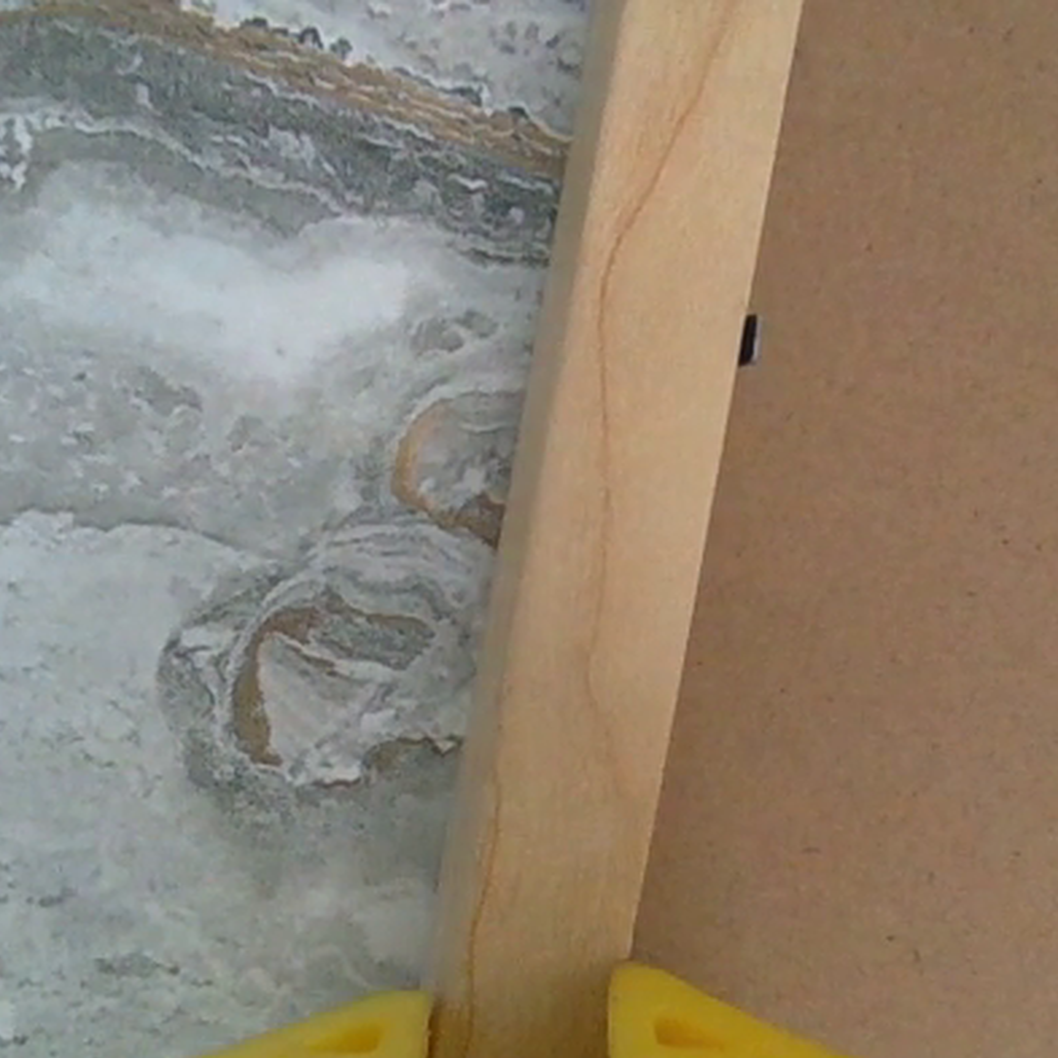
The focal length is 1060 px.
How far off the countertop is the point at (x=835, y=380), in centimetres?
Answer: 0.0cm.
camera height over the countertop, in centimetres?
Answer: 9.9cm.
